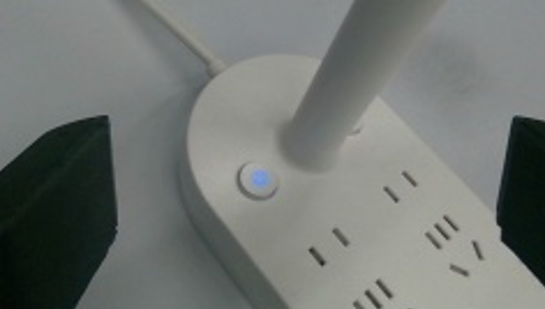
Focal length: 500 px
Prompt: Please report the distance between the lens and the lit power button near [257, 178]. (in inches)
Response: 7.7 inches

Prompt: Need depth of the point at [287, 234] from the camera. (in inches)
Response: 7.5 inches

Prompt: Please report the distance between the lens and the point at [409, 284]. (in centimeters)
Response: 19.2 centimeters

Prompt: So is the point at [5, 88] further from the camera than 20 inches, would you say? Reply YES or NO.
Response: NO

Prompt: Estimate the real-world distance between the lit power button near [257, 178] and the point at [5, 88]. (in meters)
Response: 0.124 meters

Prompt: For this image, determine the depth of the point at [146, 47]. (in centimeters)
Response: 25.1 centimeters

